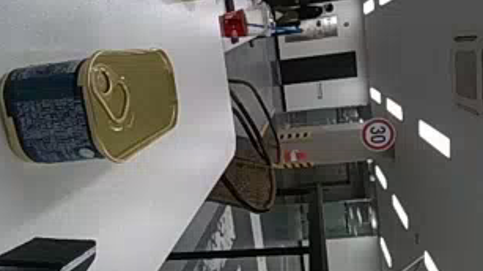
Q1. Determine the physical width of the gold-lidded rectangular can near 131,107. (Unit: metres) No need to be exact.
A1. I'd put it at 0.05 metres.

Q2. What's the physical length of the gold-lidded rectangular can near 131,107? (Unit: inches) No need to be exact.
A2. Around 4 inches, longest side.

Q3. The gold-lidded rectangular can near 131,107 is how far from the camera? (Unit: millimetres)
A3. Close to 193 millimetres.

